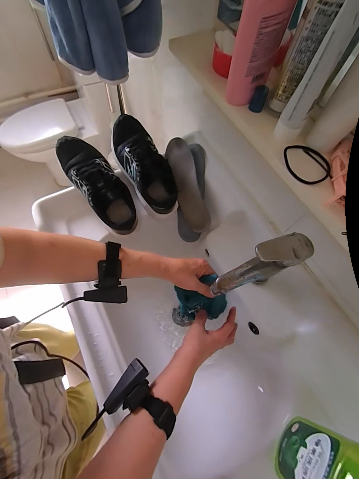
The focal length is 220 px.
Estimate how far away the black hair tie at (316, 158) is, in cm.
26.6
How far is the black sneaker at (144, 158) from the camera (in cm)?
53.7
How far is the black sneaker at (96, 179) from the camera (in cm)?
50.8
